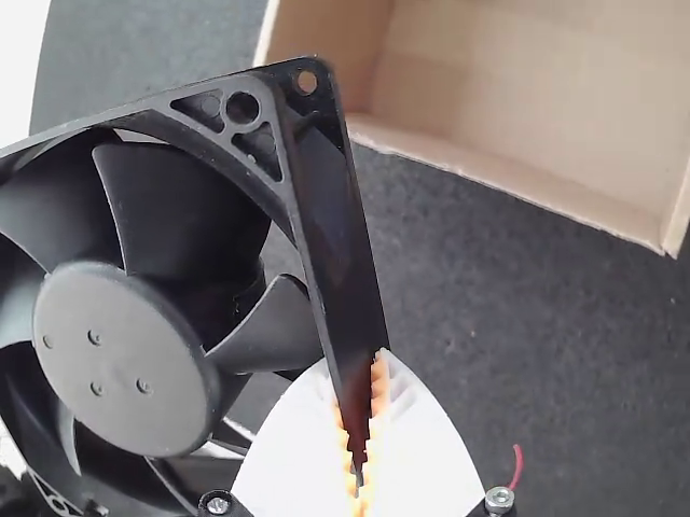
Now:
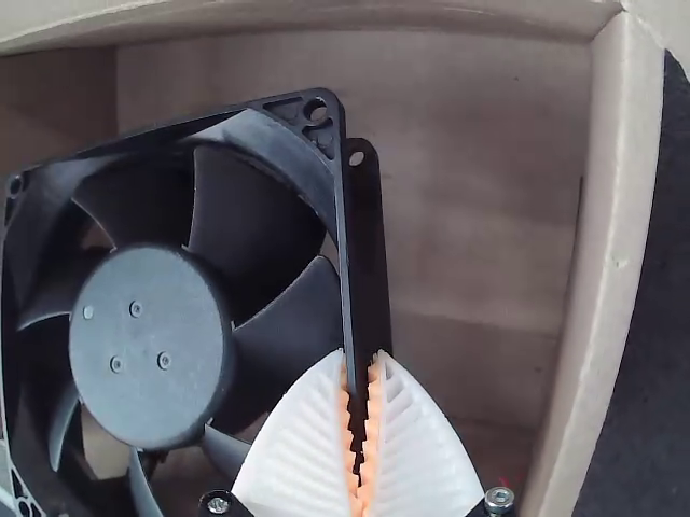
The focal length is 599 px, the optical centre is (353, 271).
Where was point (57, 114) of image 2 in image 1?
out of view
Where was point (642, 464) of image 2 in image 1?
out of view
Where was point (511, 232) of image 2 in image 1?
[653, 72]
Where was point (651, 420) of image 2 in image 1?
out of view
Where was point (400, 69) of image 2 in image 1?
out of view
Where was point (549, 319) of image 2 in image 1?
[674, 132]
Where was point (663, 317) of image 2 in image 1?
out of view
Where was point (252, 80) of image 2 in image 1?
out of view
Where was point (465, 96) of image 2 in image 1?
out of view
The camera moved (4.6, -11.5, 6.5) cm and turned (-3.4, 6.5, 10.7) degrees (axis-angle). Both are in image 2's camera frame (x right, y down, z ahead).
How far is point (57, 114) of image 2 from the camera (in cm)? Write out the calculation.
Match in image 1: out of view, so can't triangulate
Depth by eye ≈ 17.1 cm
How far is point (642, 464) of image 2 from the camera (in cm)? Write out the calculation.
Match in image 1: out of view, so can't triangulate
Depth by eye ≈ 17.2 cm
